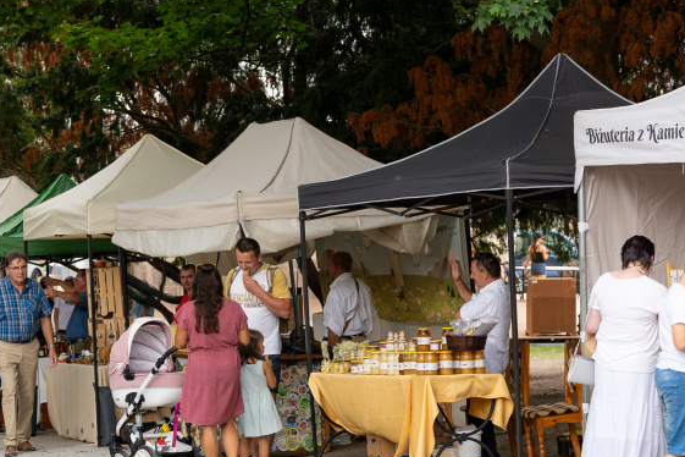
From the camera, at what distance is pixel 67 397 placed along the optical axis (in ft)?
46.4

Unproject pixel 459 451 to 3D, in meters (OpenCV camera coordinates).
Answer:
(0.92, 1.74, 9.96)

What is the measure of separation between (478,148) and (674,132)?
186 centimetres

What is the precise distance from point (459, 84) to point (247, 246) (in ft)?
14.6

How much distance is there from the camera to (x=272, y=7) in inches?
703

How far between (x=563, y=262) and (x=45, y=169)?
29.7 ft

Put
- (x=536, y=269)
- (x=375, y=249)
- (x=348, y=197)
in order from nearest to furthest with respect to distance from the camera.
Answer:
(x=348, y=197)
(x=375, y=249)
(x=536, y=269)

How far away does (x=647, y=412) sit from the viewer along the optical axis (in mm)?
8083

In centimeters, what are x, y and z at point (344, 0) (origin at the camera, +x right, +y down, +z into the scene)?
(3, -320, 1809)

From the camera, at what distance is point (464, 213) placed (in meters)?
13.3

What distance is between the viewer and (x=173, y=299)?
17.2 m

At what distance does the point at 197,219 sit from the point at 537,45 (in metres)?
4.32

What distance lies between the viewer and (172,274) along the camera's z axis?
17786mm

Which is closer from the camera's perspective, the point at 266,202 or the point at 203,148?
the point at 266,202

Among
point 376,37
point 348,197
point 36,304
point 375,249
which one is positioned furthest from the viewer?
point 376,37

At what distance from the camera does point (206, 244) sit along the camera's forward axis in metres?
11.7

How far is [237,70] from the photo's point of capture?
19.8 metres

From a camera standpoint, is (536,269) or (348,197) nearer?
(348,197)

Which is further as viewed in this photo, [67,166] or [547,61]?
[67,166]

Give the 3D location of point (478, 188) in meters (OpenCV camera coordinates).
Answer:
(0.96, -0.28, 9.14)

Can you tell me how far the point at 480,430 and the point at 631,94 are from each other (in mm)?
4369

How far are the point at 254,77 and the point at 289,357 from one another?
8.96 metres

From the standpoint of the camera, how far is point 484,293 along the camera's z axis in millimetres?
9982
